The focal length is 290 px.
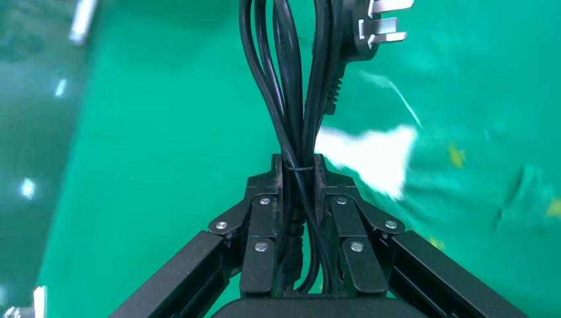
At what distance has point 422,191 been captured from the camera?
232 millimetres

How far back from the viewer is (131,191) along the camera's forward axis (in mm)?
332

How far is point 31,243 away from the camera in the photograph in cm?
38.3

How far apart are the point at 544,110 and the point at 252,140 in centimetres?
23.5

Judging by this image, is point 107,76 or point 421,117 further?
point 107,76

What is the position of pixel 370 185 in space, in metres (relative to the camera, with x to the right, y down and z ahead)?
(0.076, 0.019, 0.245)

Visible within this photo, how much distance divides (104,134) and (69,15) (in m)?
0.172

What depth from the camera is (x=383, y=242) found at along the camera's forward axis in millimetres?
107

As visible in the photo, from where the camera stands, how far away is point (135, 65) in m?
0.337

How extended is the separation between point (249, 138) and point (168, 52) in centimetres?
14.3

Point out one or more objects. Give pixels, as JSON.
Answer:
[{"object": "power cord", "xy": [294, 86]}]

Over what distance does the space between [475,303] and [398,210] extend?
0.167 meters

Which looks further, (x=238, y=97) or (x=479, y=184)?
(x=238, y=97)

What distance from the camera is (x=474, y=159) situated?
0.221 metres

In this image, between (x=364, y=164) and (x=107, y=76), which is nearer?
(x=364, y=164)

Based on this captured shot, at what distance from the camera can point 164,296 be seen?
0.080 m

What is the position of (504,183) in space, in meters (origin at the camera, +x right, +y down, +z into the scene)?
(0.168, 0.016, 0.215)

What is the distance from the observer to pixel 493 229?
216mm
